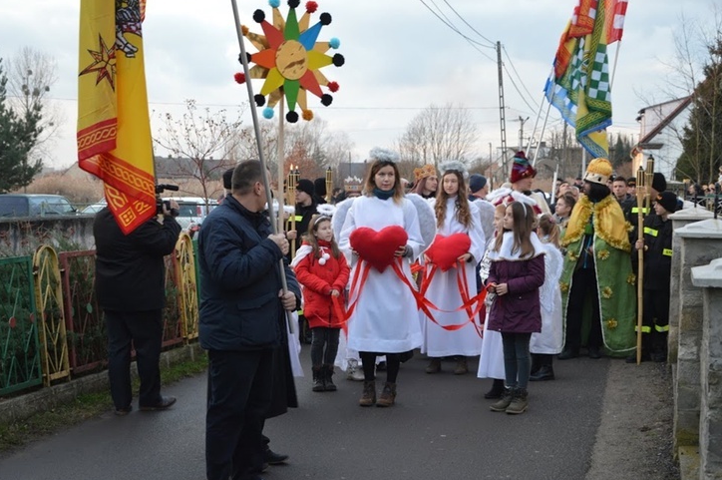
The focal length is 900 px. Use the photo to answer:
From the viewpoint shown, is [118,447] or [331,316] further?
[331,316]

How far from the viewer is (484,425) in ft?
22.4

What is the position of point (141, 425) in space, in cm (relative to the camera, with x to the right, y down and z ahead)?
(-170, 144, 695)

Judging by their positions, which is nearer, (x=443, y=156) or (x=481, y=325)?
(x=481, y=325)

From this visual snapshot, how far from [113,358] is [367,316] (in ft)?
6.95

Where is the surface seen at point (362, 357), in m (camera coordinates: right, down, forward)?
(0.01, 1.01, 7.70)

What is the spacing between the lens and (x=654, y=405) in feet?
24.2

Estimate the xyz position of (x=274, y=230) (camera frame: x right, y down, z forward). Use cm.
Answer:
(-50, -6, 523)

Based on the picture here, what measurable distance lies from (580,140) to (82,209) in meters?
24.9

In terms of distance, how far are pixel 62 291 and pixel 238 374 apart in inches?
127

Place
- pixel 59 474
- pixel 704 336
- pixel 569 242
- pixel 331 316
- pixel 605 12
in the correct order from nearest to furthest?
pixel 704 336 < pixel 59 474 < pixel 331 316 < pixel 569 242 < pixel 605 12

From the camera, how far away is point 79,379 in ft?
25.4

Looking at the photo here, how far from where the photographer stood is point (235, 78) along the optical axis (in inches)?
264

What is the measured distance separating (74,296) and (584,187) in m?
5.53

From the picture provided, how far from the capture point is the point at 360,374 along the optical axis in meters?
8.90

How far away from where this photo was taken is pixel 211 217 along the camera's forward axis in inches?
199

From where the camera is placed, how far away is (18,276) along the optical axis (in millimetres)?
7161

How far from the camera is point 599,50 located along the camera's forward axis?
42.7 feet

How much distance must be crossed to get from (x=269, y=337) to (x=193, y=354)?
4750mm

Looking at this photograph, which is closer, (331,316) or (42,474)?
(42,474)

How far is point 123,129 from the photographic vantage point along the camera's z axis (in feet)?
19.0

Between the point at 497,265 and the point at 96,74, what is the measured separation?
3.50 m

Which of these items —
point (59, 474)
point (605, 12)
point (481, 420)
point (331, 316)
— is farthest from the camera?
point (605, 12)
